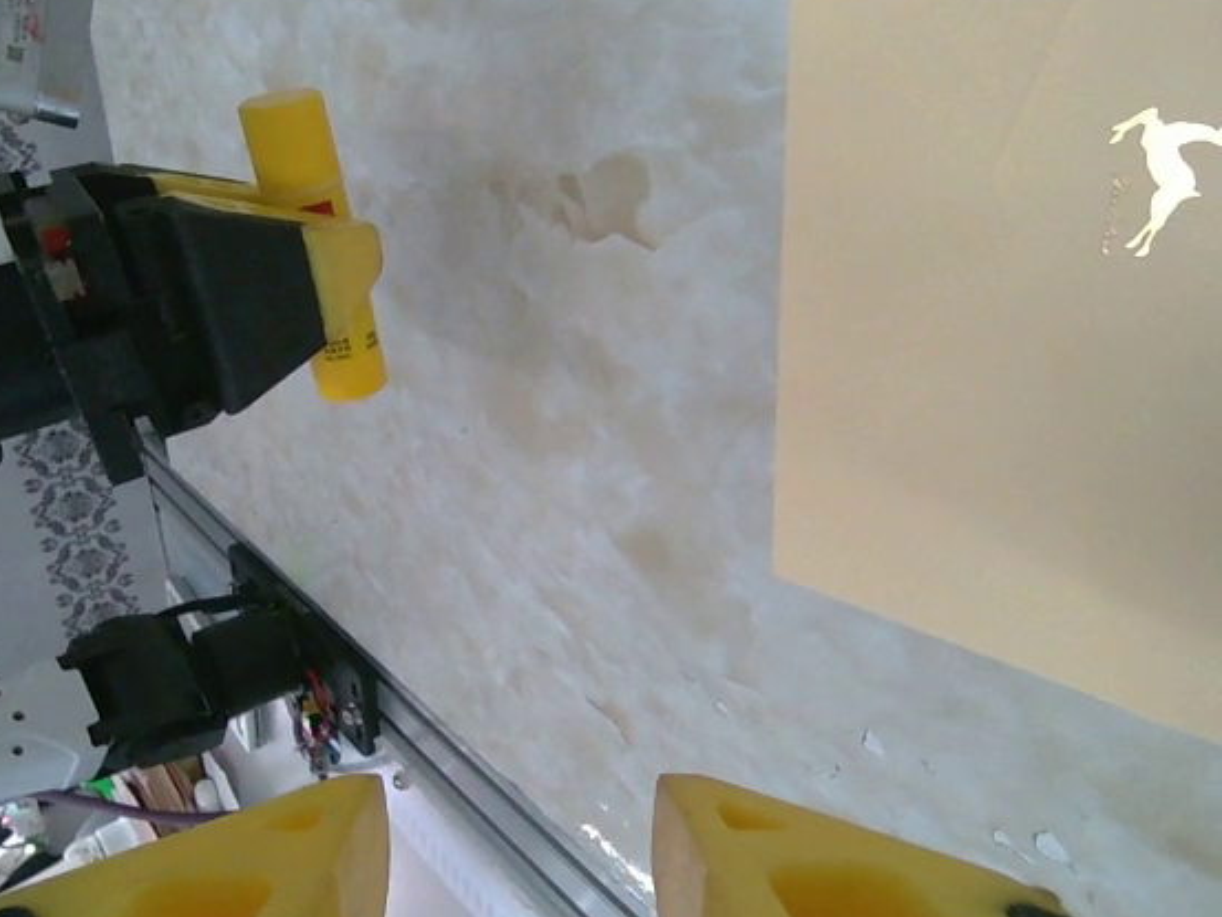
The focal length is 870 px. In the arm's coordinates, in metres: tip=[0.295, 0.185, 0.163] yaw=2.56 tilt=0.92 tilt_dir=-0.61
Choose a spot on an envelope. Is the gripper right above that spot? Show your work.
Envelope: at (997, 456)
Spot straight below the gripper: (1096, 477)
Gap right in the image ≈ -0.020 m
Gap up in the image ≈ -0.001 m
Image right, in the arm's axes = (cos(yaw), sin(yaw)) = (cos(2.56), sin(2.56)) = (-0.836, 0.549)
Image up, in the arm's axes = (-sin(yaw), cos(yaw)) = (-0.549, -0.836)
Move = gap right * image right + gap up * image up = -0.020 * (-0.836, 0.549) + (-0.001) * (-0.549, -0.836) = (0.017, -0.010) m
New position = tip + move = (0.295, 0.185) + (0.017, -0.010) = (0.312, 0.175) m
Distance to move = sqrt(0.017^2 + (-0.010)^2) = 0.01972 m
Lined up (within 0.02 m)? 0.01972 < 0.02, so yes
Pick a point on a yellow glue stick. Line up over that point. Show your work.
Yellow glue stick: at (286, 127)
Spot straight below the gripper: (1096, 477)
Gap right in the image ≈ -0.198 m
Gap up in the image ≈ 0.064 m
Image right, in the arm's axes = (cos(yaw), sin(yaw)) = (cos(2.56), sin(2.56)) = (-0.836, 0.549)
Image up, in the arm's axes = (-sin(yaw), cos(yaw)) = (-0.549, -0.836)
Move = gap right * image right + gap up * image up = -0.198 * (-0.836, 0.549) + 0.064 * (-0.549, -0.836) = (0.130, -0.162) m
New position = tip + move = (0.295, 0.185) + (0.130, -0.162) = (0.425, 0.023) m
Distance to move = sqrt(0.130^2 + (-0.162)^2) = 0.208 m
Lined up before moving (within 0.02 m)? 0.208 >= 0.02, so no
